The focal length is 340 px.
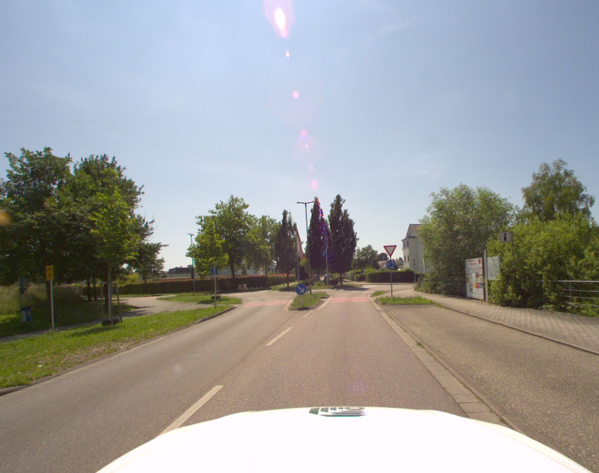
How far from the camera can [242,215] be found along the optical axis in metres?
55.8

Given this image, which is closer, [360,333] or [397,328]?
[360,333]

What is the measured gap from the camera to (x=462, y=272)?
20014mm

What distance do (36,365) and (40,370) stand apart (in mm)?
1109

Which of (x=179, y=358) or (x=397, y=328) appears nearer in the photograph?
(x=179, y=358)

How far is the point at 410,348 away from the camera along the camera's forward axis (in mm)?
6933

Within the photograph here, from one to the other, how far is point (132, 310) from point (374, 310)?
2054 cm

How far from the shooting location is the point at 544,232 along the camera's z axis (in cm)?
1159

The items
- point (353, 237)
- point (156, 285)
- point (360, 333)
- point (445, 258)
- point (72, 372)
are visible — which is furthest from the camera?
point (156, 285)

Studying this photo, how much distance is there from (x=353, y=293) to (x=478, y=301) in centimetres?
1678

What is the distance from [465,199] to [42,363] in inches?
790

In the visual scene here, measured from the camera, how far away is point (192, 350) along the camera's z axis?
8.11m

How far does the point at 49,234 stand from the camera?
799 inches

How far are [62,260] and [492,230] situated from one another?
26.0 meters

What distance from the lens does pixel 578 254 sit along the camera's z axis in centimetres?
1114

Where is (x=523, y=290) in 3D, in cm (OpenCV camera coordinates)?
(872, 204, 1226)

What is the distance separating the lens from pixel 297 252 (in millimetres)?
42240

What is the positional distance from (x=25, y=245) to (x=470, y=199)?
26.2 m

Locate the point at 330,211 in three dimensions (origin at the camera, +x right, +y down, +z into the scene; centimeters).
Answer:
(417, -302, 4353)

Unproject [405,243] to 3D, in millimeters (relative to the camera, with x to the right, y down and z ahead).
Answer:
(21444, 1460, 66353)

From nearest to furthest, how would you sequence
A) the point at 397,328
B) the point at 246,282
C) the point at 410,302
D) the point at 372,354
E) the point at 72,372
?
1. the point at 372,354
2. the point at 72,372
3. the point at 397,328
4. the point at 410,302
5. the point at 246,282

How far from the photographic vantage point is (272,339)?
336 inches
